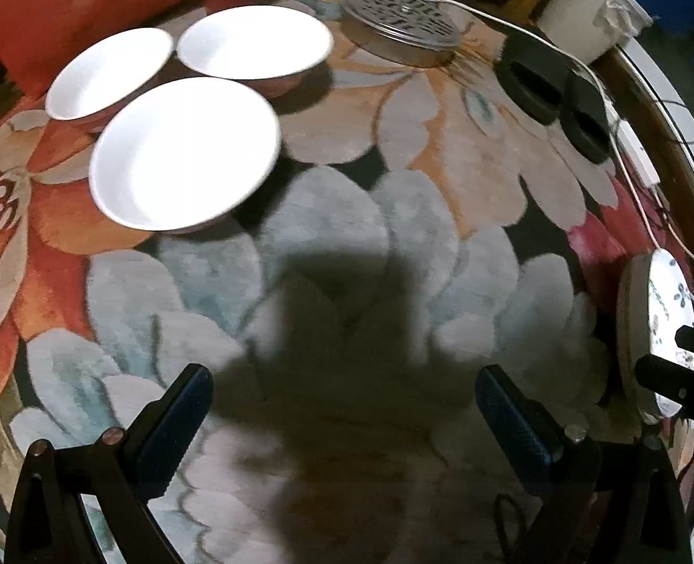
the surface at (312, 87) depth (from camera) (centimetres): 23.2
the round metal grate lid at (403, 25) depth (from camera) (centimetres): 23.6
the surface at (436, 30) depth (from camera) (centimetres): 24.9
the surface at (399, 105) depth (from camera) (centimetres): 24.8
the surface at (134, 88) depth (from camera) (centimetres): 14.4
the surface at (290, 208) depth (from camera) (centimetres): 19.9
